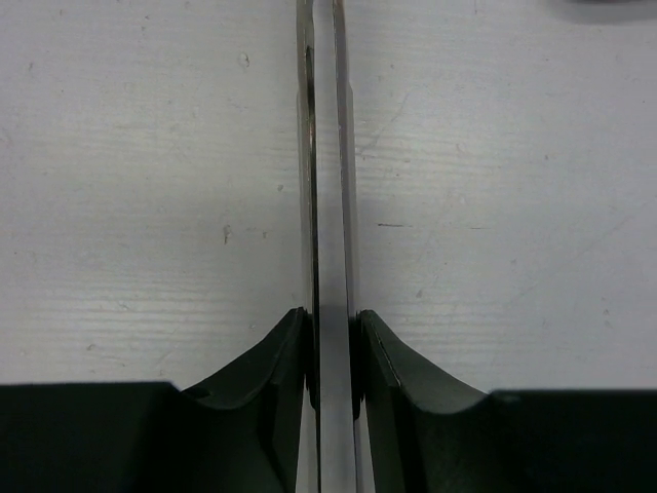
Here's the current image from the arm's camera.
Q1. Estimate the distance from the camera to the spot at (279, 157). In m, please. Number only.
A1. 0.16

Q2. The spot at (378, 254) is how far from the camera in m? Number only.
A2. 0.16

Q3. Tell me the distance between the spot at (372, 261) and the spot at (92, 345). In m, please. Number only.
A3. 0.12

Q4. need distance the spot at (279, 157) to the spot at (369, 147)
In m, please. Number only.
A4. 0.03

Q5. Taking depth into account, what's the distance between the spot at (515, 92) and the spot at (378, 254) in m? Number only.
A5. 0.08

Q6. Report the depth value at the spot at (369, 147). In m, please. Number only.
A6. 0.16

